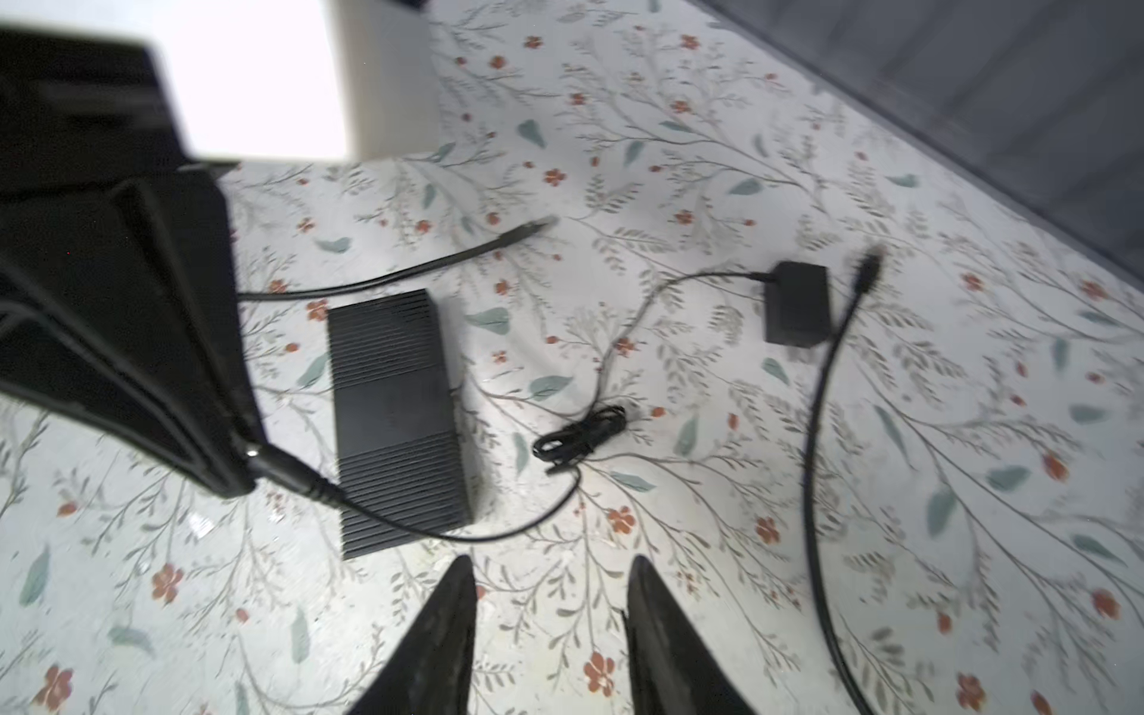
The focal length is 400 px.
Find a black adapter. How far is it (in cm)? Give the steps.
Location: (796, 291)
Opposite edges: (798, 262), (798, 346)
Apparent size = 346 - 262 = 84 px
True size: about 5.4 cm
Distance = focal length * true size / apparent size = 400 * 5.4 / 84 = 25.7 cm
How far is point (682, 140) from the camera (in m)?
0.339
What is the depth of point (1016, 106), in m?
0.314
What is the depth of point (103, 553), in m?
0.233
